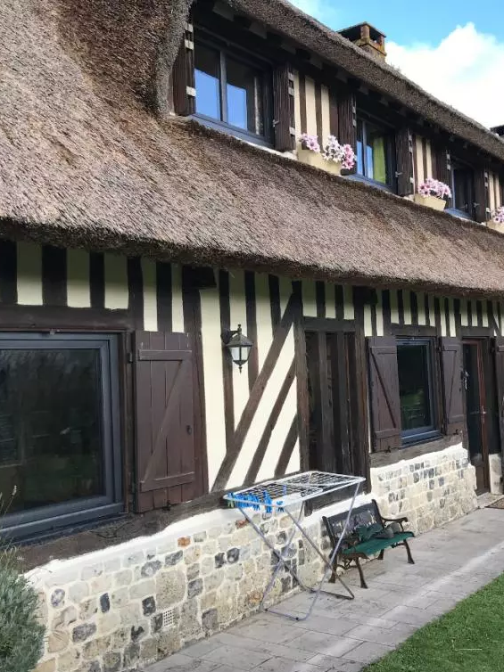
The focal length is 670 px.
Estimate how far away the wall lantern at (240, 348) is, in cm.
464.8
